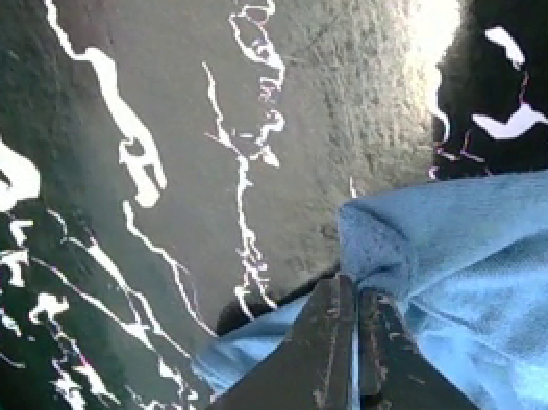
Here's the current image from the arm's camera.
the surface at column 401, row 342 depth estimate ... 112 mm
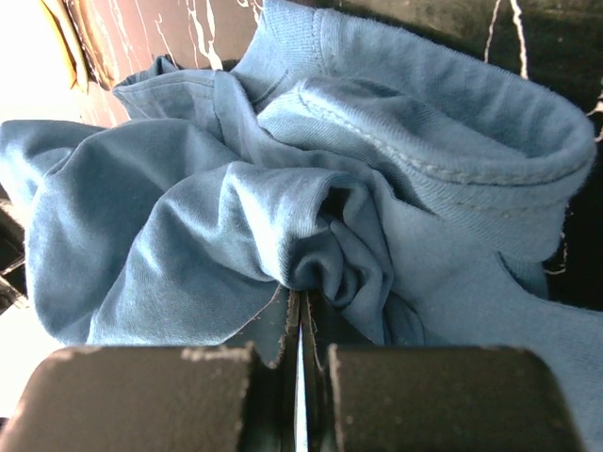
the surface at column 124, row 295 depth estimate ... 131 mm
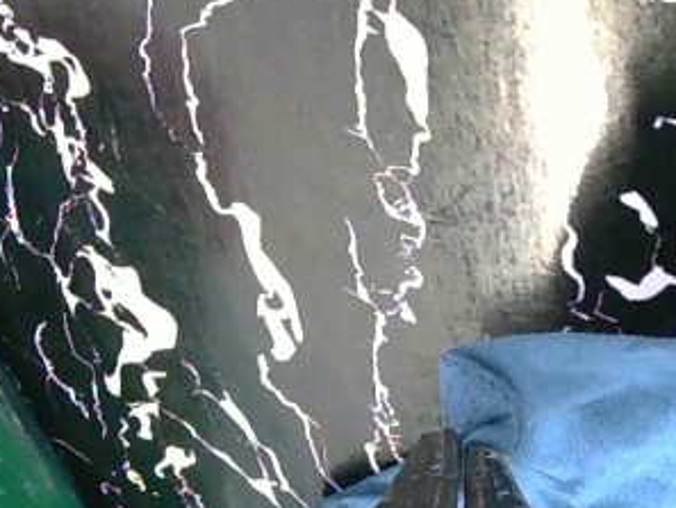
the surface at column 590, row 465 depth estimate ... 182 mm
